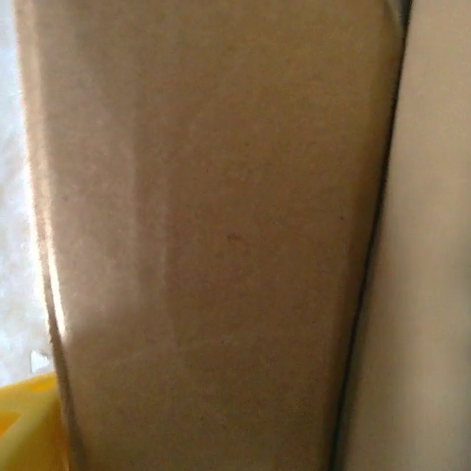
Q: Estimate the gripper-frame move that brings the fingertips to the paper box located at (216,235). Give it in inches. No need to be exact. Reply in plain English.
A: The arm brings its fingertips to the paper box located at (216,235) by translating the gripper 0 inches to the right, 2 inches up and 1 inch back.
